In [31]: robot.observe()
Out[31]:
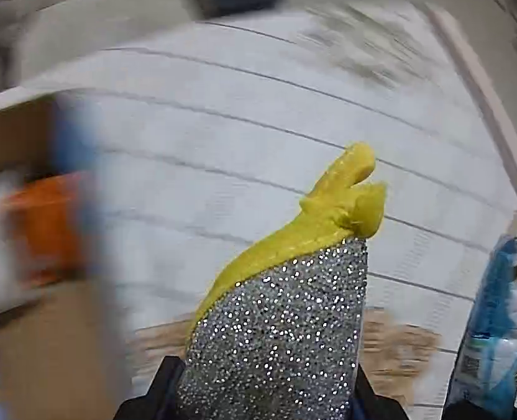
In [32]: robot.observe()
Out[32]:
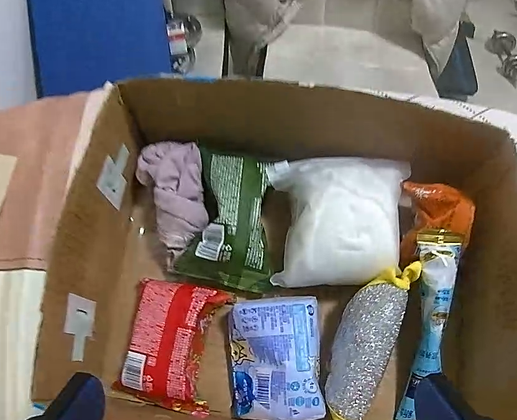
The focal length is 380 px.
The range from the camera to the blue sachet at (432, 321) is 0.292 m.
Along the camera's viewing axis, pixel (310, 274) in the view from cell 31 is 0.108 m out.
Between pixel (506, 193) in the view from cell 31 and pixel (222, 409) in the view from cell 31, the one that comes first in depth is pixel (222, 409) in the view from cell 31.
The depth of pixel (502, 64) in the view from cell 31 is 1.537 m.
